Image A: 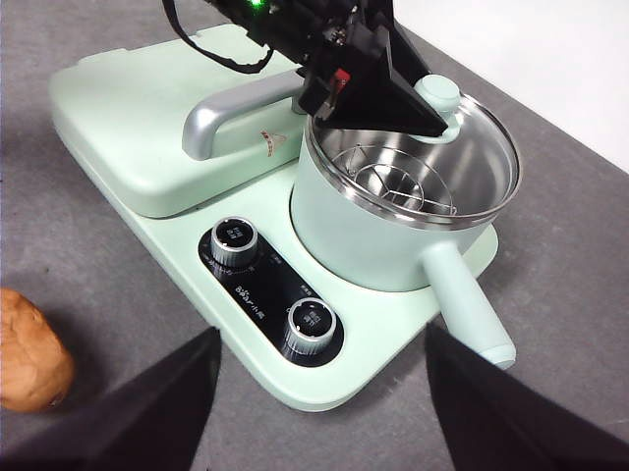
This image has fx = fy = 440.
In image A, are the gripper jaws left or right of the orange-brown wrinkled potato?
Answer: Right.
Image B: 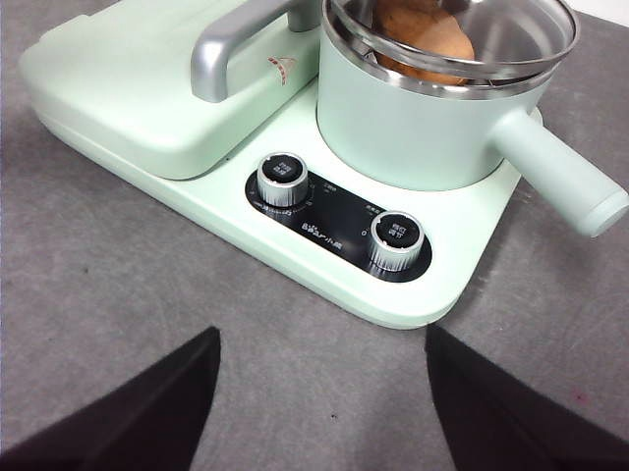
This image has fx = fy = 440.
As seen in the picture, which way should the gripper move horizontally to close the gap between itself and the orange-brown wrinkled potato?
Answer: Right.
